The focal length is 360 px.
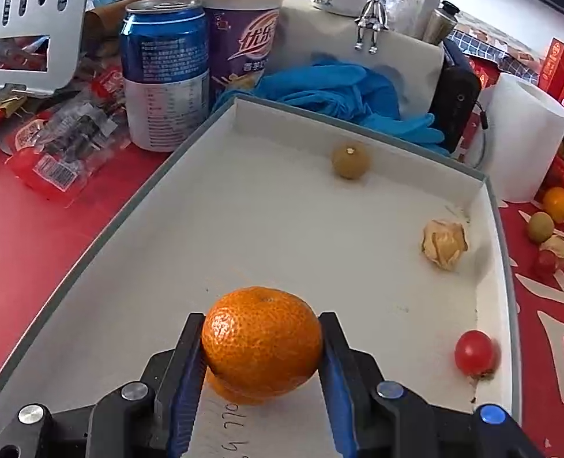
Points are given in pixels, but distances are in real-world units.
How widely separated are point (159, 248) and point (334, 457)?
5.55 inches

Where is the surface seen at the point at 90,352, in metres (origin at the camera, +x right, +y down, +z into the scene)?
(-0.089, 0.058, 0.141)

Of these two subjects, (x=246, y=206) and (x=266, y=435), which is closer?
(x=266, y=435)

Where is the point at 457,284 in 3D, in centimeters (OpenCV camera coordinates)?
(11.1, 3.5, 20.3)

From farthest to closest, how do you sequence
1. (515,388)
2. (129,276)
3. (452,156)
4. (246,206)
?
(452,156) → (246,206) → (129,276) → (515,388)

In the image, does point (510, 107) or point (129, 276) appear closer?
point (129, 276)

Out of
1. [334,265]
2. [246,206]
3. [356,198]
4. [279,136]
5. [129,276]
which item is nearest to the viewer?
[129,276]

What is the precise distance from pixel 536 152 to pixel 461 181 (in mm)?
89

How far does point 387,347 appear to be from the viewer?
0.550 ft

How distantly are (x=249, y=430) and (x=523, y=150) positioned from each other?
0.291 metres

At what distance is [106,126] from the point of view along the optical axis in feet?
0.820

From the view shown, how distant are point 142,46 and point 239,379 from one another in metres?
0.201

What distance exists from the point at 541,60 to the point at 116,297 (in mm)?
1876

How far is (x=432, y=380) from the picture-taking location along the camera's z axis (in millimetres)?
157

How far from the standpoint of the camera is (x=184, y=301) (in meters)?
0.170

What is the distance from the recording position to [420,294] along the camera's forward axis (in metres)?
0.194

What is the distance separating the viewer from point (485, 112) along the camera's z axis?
0.268 metres

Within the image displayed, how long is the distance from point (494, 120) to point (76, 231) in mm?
334

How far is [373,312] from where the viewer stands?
18.1 centimetres

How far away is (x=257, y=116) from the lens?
0.262 meters

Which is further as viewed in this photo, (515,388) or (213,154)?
(213,154)

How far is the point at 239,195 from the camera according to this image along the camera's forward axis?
22.9 centimetres

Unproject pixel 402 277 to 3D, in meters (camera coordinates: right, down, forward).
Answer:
(0.071, 0.028, 0.200)
